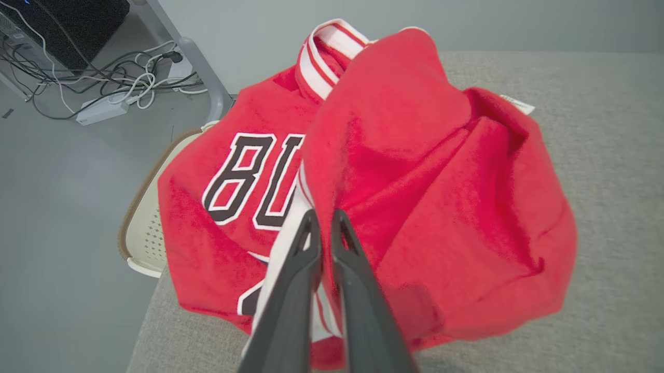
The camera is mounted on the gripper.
Query: Distance from camera: which is greater, the cream perforated seat at (140, 238) or the metal leg at (202, 67)?
Result: The metal leg
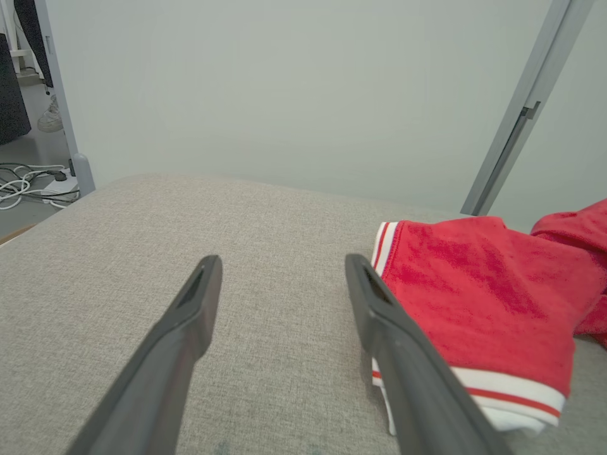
Query: Distance from camera: which is greater, the garment at (475, 297) or point (606, 57)?
Result: Point (606, 57)
